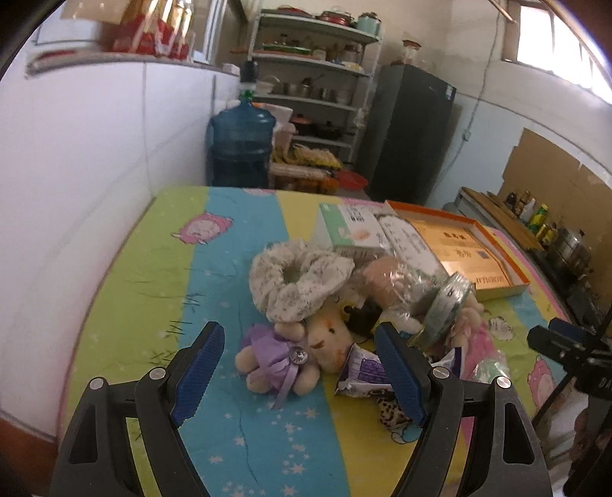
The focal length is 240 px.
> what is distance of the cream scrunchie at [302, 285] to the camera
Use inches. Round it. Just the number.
8
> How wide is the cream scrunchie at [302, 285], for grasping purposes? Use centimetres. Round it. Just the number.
8
